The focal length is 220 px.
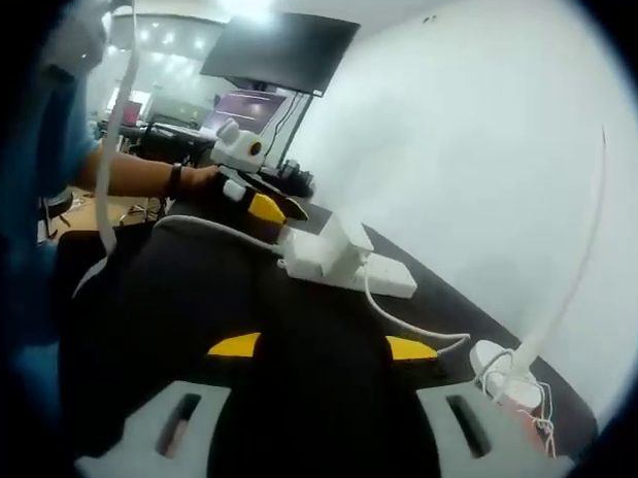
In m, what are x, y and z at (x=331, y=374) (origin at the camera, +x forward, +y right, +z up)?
(0.128, 0.008, -0.092)

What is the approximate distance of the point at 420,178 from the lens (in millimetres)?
761

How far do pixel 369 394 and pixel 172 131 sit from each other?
763 mm

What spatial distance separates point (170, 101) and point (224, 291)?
9.786ft

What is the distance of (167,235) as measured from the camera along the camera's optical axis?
0.192 m

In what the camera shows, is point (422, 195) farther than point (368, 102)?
No

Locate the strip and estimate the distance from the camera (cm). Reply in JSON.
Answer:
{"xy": [378, 275], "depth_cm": 27.3}

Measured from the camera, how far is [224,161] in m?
0.290

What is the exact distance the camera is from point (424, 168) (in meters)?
0.751

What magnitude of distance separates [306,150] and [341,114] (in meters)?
0.544

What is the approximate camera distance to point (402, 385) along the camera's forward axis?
60mm

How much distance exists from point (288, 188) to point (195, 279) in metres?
1.372

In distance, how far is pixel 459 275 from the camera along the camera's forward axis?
0.546 m

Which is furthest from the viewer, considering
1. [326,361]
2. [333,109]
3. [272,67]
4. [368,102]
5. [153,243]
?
[333,109]

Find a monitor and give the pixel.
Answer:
[286,52]

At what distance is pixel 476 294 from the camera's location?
0.481 metres

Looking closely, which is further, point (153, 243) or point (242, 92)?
point (242, 92)

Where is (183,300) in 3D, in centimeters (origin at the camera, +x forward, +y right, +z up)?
(13.0, -9.7, -4.4)

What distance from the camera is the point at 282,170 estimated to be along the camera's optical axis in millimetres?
1465
